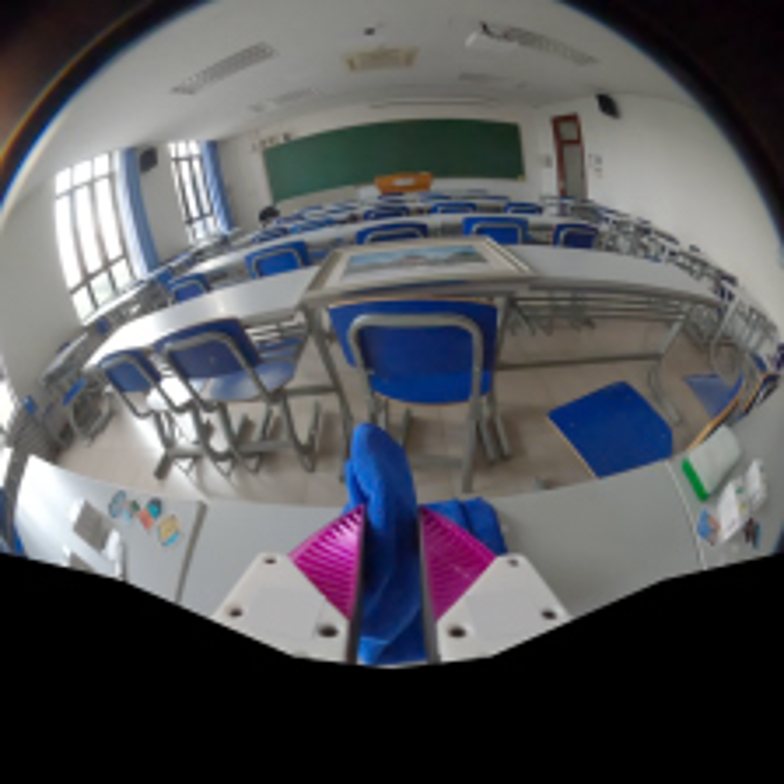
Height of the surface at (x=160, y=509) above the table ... 0.0 cm
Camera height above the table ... 29.1 cm
